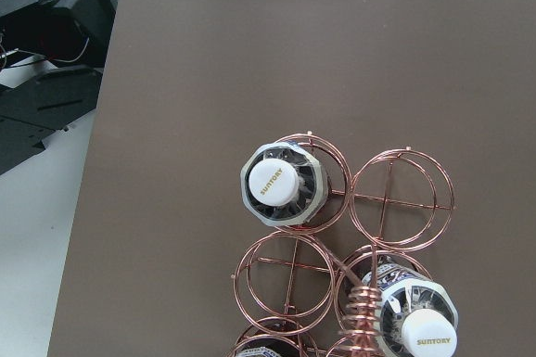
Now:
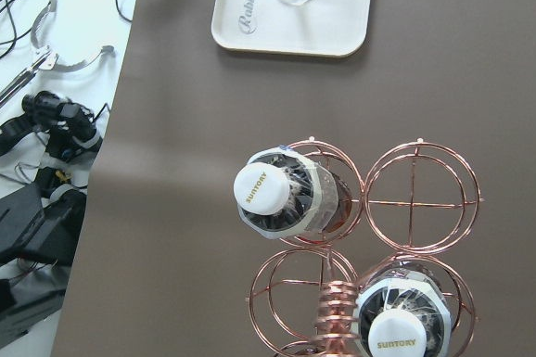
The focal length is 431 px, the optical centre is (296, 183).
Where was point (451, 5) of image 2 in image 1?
out of view
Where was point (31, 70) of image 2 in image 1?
out of view
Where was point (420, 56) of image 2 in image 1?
out of view
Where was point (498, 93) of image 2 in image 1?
out of view
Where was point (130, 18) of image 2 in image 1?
out of view
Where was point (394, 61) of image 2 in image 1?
out of view
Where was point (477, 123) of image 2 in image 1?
out of view
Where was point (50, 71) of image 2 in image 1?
out of view
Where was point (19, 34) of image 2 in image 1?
out of view
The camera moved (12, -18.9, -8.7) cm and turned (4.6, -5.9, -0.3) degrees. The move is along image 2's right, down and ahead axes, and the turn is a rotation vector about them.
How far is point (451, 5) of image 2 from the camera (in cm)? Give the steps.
Match in image 1: out of view, so can't triangulate
Depth by eye ~ 58.3 cm
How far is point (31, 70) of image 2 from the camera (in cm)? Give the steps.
Match in image 1: out of view, so can't triangulate
Depth by eye ~ 78.4 cm
